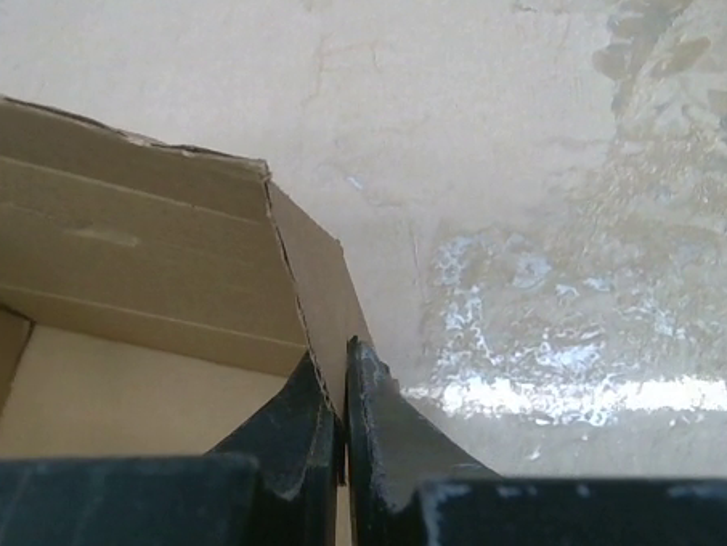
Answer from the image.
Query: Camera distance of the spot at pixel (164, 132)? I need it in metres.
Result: 0.321m
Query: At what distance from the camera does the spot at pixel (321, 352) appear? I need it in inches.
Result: 4.5in
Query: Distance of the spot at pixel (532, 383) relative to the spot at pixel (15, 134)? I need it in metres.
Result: 0.195m
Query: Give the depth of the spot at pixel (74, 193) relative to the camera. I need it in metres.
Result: 0.153m
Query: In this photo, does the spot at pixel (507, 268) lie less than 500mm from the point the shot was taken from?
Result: Yes
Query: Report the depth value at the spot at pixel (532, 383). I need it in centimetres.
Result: 24.8cm
